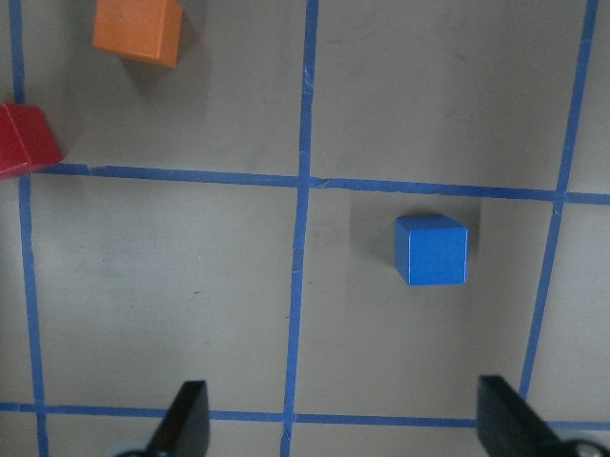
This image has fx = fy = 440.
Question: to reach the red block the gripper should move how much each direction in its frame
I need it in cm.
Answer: The red block is 22.8 centimetres to the left, 10.4 centimetres up and 19.0 centimetres forward.

